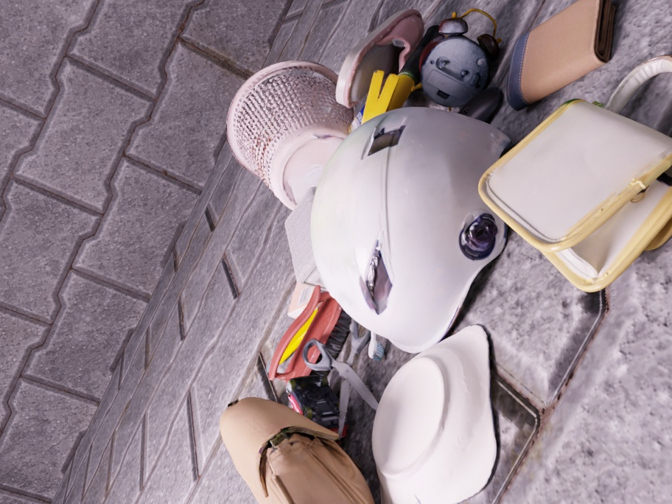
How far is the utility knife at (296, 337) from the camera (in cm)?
101.0
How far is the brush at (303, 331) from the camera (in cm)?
87.7
